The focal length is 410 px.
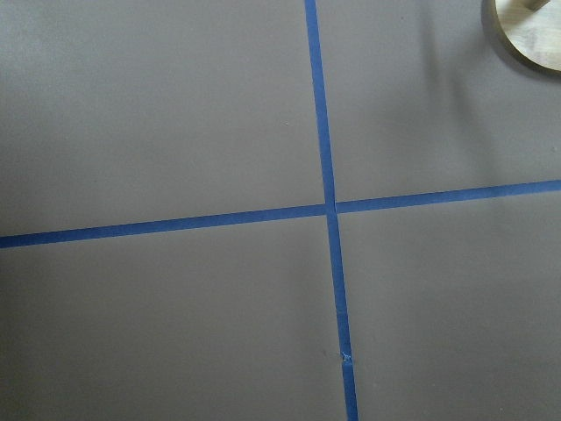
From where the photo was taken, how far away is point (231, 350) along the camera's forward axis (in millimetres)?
355

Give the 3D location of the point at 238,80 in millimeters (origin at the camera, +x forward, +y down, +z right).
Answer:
(358, -116, -37)

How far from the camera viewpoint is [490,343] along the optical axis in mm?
359

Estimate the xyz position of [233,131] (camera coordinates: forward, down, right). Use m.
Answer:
(0.358, -0.072, -0.041)

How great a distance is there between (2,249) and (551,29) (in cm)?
51.5

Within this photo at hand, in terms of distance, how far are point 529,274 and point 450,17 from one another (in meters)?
0.24

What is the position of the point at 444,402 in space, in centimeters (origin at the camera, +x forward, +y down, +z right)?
(35.8, 16.6, 14.4)

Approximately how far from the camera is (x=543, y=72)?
0.36 meters

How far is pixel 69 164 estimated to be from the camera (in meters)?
0.35

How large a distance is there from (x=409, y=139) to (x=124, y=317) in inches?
11.59

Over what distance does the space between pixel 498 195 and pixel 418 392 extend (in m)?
0.19

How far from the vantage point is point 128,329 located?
13.95 inches

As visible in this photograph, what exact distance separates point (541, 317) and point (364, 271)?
0.16m

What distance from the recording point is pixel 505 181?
36.0cm

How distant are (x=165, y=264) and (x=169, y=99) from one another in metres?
0.14

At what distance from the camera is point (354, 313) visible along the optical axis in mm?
357

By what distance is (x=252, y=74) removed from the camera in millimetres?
358

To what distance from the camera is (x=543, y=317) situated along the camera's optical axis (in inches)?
14.16
